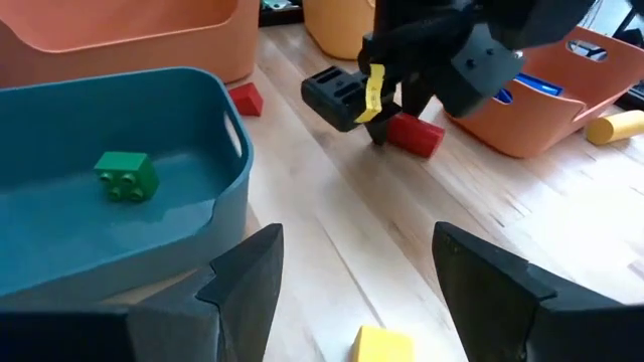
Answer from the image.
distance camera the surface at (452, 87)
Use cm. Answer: 23.1
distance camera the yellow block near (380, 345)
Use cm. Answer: 17.1
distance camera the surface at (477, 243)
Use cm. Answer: 8.8
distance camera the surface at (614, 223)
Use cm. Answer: 28.6
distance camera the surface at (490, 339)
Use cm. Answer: 7.6
